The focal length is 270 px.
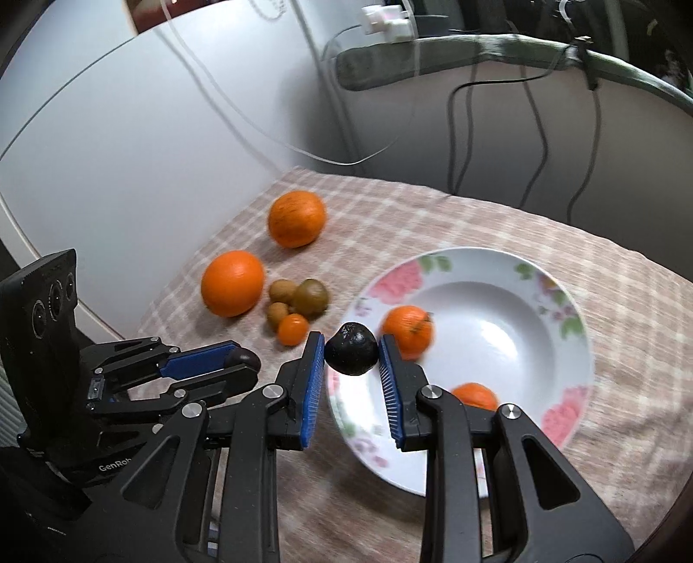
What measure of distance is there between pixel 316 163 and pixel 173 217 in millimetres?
315

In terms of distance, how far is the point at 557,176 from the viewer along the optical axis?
0.287 m

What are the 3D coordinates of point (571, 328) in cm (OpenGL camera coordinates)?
(14.9, -3.7, -12.9)

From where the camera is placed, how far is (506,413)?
63 millimetres

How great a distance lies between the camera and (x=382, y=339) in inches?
4.60

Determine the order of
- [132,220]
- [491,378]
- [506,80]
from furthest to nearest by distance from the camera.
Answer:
[132,220] > [506,80] > [491,378]

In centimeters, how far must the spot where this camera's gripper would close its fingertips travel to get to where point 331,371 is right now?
4.6

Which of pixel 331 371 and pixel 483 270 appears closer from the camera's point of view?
pixel 331 371

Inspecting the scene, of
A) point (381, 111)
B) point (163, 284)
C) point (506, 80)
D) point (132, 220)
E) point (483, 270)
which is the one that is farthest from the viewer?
point (381, 111)

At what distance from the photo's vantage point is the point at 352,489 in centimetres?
13.1

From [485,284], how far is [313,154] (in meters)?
0.461

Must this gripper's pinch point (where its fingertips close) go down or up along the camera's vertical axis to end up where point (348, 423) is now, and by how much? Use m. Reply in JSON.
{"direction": "down", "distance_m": 0.053}

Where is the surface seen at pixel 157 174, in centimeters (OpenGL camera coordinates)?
(-29.8, 15.4, -31.6)

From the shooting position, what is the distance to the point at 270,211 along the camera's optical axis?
303 millimetres

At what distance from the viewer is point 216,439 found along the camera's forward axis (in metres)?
0.063

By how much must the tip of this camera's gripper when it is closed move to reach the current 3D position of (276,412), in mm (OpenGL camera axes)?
(-23, -7, 57)

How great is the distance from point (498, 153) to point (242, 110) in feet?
1.415

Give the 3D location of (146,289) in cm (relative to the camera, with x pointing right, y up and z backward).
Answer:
(-34.6, -2.8, -36.0)

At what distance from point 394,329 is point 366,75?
1.480ft

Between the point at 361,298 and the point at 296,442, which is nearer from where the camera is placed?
the point at 296,442

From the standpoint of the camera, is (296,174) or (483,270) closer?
(483,270)

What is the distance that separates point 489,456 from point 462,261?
160 mm

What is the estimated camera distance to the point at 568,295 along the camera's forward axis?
0.457ft

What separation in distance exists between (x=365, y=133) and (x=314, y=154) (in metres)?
0.118

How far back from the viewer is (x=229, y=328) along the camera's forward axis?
26.0cm

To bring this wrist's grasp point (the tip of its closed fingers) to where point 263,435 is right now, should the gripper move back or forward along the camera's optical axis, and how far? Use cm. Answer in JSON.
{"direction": "back", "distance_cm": 7.0}

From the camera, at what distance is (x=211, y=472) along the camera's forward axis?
0.056 meters
